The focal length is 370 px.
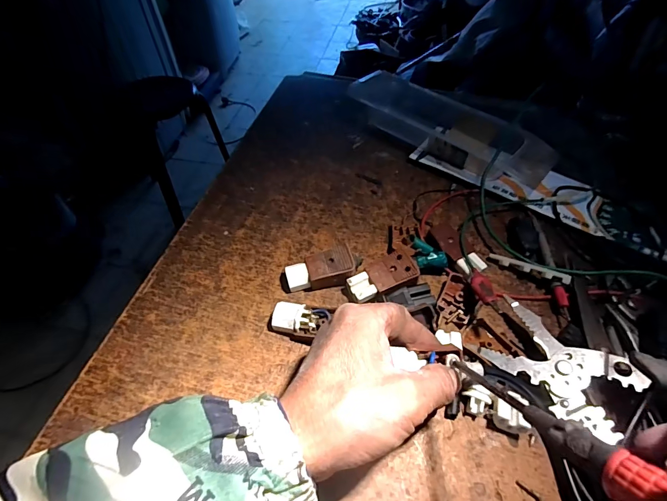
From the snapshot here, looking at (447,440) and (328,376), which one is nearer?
(328,376)

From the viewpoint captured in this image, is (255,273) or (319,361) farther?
(255,273)

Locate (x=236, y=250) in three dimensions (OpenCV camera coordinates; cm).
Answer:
(-9.0, 0.0, 34.7)

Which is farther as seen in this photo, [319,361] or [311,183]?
[311,183]

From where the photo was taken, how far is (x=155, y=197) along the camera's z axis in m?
1.393

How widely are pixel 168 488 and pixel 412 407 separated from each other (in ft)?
0.379

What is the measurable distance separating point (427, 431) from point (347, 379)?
100 millimetres

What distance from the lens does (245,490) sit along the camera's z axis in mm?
156

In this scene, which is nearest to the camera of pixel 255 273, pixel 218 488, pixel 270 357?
pixel 218 488

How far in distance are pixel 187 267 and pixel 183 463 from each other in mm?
200

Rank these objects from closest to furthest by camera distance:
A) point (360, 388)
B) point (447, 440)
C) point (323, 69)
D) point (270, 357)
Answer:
point (360, 388) < point (447, 440) < point (270, 357) < point (323, 69)

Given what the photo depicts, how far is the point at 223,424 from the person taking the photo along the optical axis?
17.4 centimetres

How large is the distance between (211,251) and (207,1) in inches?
85.00

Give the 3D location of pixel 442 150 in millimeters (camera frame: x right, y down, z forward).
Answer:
(124, -113, 422)

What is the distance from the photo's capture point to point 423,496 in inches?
9.16

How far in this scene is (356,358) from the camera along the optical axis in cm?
20.6

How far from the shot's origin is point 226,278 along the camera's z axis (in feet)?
1.073

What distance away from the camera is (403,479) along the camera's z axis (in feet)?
0.781

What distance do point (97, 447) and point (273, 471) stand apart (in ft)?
0.278

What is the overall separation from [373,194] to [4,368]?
1.361 m

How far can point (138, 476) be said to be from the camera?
0.511 ft

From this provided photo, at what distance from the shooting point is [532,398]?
259 mm

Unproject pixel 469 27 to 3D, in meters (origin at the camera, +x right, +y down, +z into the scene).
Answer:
(0.548, -0.895, 1.488)
